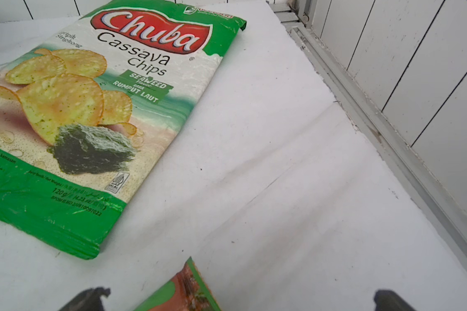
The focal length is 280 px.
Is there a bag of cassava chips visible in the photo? Yes, a bag of cassava chips is visible.
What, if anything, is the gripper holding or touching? The gripper does not appear to be holding or touching anything.
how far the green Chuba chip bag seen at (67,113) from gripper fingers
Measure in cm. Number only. 20.3
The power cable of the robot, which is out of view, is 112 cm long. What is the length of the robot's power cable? The robot's power cable is 112 cm long.
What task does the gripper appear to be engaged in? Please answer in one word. Grasping
